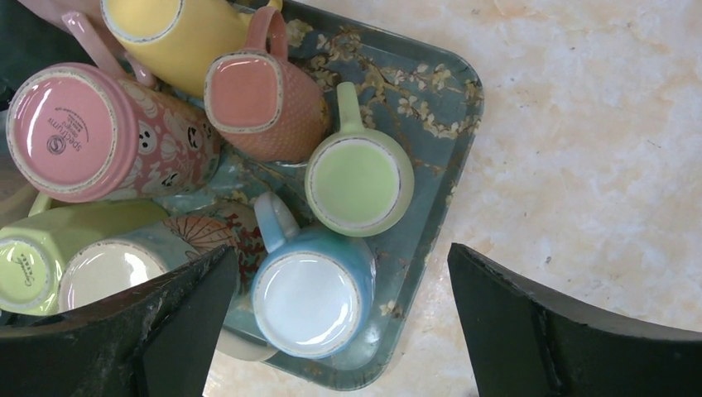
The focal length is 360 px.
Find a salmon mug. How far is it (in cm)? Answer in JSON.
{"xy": [266, 109], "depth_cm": 21.5}
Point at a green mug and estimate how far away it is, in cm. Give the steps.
Pixel: (359, 177)
Edges: (317, 147), (413, 184)
Size in pixels = √((413 - 317)² + (184 - 147)²) = 103 px
Real size ≈ 6.3 cm
Depth = focal length · real size / size in pixels = 360 · 6.3 / 103 = 22.0 cm
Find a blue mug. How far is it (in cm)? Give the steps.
Pixel: (313, 289)
Edges: (256, 274), (374, 278)
Size in pixels = √((374 - 256)² + (278 - 274)²) = 118 px
Real size ≈ 7.9 cm
Depth = focal length · real size / size in pixels = 360 · 7.9 / 118 = 24.1 cm
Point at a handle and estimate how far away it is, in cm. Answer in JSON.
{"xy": [279, 227], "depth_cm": 25.3}
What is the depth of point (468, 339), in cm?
12.7
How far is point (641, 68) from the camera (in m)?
0.29
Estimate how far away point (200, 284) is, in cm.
11.1
